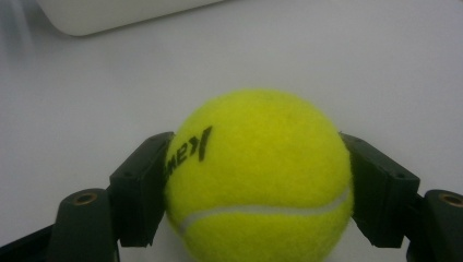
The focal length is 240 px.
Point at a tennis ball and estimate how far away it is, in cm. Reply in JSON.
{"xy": [259, 199], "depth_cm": 6.2}
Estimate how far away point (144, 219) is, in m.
0.067
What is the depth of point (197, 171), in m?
0.067
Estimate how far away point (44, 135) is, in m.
0.139
